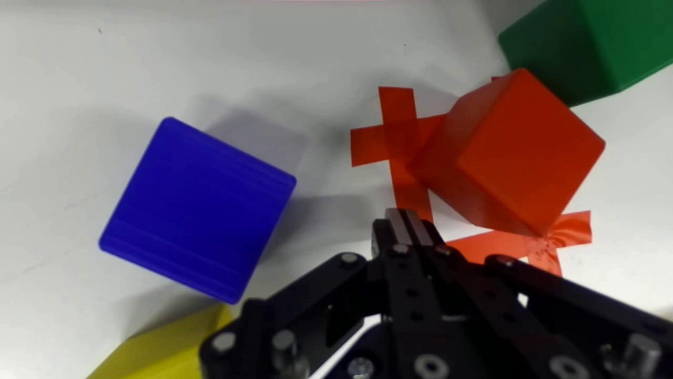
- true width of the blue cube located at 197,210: 49 mm
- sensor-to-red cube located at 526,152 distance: 137 mm
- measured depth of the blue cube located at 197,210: 121 mm
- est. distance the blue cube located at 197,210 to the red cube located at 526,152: 122 mm
